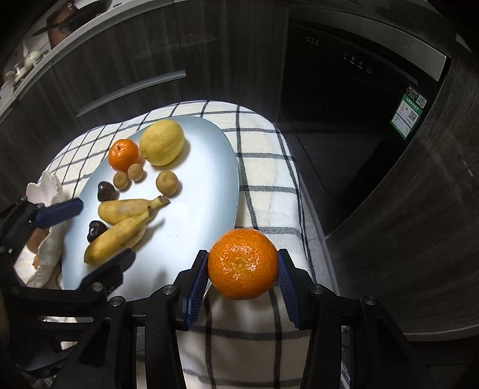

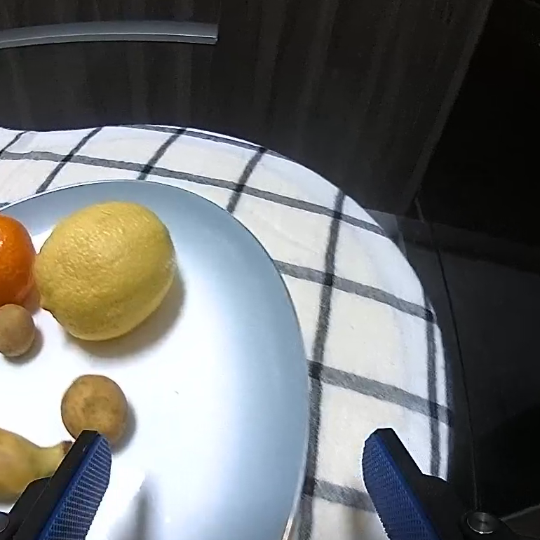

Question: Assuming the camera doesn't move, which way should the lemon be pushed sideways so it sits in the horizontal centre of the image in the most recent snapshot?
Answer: right

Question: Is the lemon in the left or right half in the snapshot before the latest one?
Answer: left

